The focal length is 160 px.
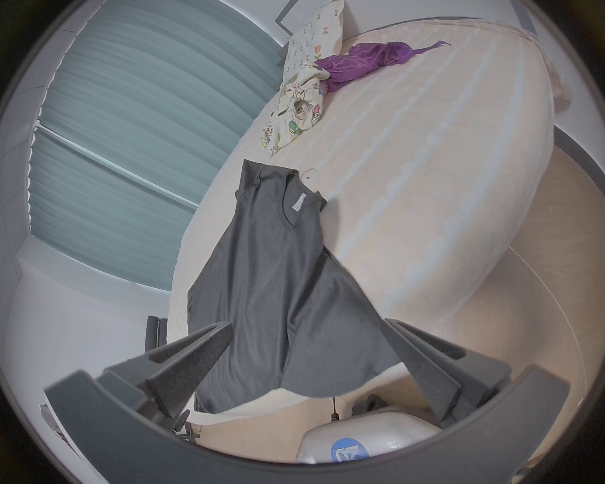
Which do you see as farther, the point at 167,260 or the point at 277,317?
the point at 167,260

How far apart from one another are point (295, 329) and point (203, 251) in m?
0.592

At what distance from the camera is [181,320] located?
1.883ft

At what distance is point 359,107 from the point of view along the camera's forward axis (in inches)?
10.30

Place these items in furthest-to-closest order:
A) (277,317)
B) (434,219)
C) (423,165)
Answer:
1. (277,317)
2. (423,165)
3. (434,219)

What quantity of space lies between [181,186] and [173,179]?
11.0cm

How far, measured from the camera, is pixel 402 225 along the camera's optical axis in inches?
5.84

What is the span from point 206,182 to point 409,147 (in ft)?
5.884

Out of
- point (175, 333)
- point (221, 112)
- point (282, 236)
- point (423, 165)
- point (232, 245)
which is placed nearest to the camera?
point (423, 165)

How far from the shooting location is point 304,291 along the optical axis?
0.187 m

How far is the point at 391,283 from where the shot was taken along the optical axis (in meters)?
0.139

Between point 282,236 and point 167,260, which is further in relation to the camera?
point 167,260

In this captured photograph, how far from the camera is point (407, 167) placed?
6.33 inches

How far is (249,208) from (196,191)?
5.006ft

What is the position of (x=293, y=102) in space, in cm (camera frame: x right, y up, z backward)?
(-2.0, 34.6, -32.8)

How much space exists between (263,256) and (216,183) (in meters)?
1.008

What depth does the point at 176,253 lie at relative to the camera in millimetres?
1792

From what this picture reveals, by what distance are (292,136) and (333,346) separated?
1.511 feet

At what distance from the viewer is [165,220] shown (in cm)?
148.8

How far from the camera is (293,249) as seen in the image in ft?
0.715

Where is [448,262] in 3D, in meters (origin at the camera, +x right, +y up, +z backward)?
(0.127, -0.017, -0.112)

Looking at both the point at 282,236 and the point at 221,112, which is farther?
the point at 221,112

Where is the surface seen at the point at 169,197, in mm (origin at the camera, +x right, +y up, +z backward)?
(-1369, 463, -1371)
